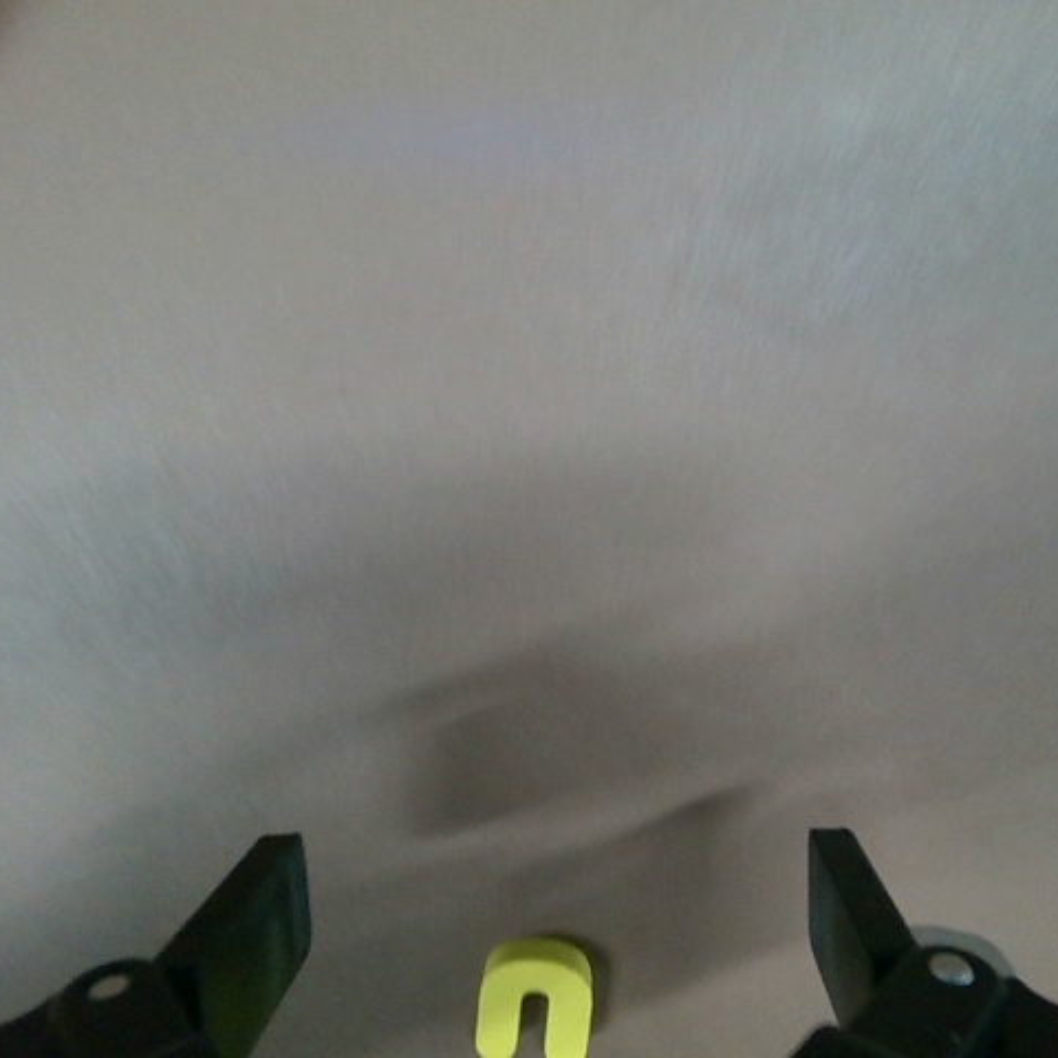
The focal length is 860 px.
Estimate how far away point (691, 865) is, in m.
0.18
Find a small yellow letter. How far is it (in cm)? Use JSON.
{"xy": [532, 964], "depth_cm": 17.3}
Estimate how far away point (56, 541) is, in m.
0.16
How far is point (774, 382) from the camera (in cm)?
16.2
